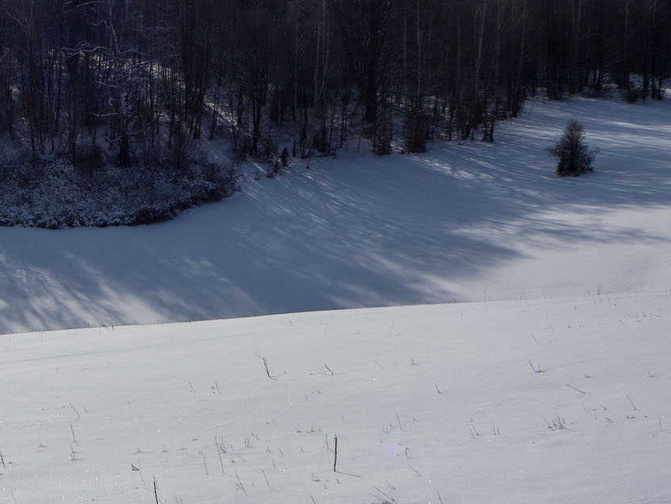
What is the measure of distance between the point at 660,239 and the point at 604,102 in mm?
33327

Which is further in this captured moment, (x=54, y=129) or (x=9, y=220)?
(x=54, y=129)

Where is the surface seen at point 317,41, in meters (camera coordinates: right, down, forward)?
(-0.80, -10.02, 37.14)

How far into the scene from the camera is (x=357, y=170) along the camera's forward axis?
34.5 metres

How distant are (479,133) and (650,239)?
19383 mm

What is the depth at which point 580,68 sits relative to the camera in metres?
57.9

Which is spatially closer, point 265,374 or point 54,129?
point 265,374

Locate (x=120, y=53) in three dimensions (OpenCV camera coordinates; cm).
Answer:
(-932, -867, 3262)

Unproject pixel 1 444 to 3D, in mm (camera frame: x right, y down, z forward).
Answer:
(-2615, 1538, 5982)

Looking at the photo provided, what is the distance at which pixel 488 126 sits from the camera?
39.6 m

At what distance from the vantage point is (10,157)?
29.9 meters

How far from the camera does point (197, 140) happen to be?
117 feet

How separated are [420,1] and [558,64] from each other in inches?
711

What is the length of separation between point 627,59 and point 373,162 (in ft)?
107

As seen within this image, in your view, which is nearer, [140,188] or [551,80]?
[140,188]

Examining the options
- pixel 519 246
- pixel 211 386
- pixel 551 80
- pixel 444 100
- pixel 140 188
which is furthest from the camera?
pixel 551 80

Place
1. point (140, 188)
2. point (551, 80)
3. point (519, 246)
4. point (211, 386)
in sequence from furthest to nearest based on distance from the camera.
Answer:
point (551, 80)
point (140, 188)
point (519, 246)
point (211, 386)

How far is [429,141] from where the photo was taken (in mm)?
39311

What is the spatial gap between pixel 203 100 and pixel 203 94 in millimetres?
471

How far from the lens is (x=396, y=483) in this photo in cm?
503

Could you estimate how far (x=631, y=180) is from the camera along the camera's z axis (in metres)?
30.2

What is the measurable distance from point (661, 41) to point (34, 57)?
4770cm

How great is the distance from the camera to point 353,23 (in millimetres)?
37895
